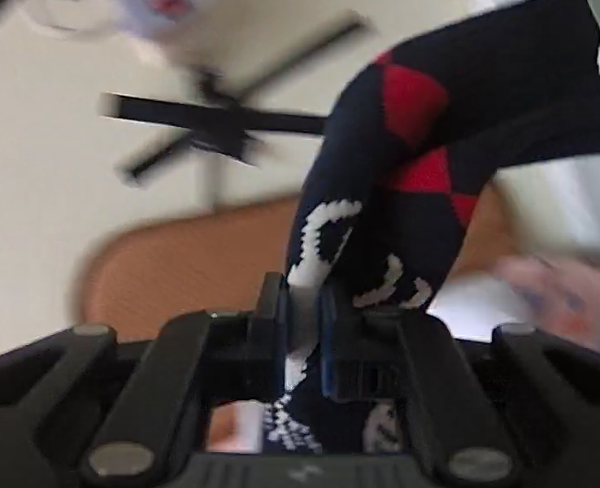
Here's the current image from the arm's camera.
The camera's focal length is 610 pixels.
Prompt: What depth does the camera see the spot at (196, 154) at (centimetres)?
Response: 50.8 cm

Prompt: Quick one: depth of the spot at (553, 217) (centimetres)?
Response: 57.7 cm

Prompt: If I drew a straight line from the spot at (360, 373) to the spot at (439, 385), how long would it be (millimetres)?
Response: 22 mm

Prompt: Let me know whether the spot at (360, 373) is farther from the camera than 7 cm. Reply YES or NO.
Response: YES

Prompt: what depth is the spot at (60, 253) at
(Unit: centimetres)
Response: 49.4 cm

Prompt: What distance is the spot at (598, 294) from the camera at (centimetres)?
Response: 41.1 cm

